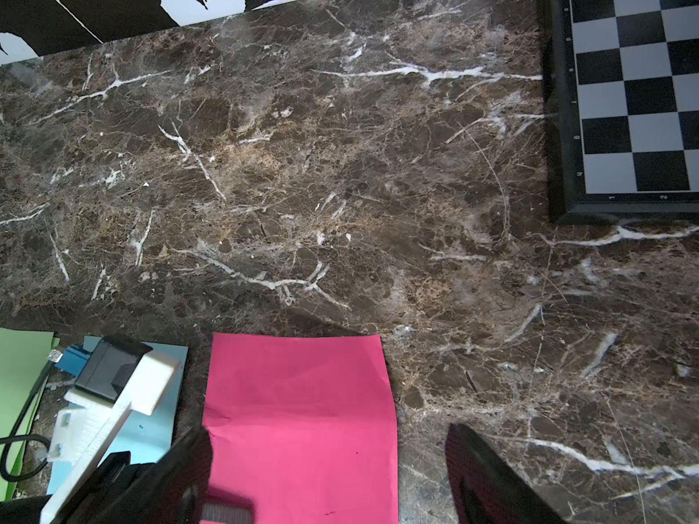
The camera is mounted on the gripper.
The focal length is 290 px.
Prompt: how far the spot at (162, 233) from the spot at (334, 67)
Give it in centimeters.
Response: approximately 28.8 cm

Prompt: Can you measure the spot at (400, 98) to the spot at (267, 146)? Give it in centimeters.
Response: approximately 16.4 cm

Prompt: Which is nearer to the camera, would you say: the spot at (425, 213) or the spot at (267, 146)?
Response: the spot at (425, 213)

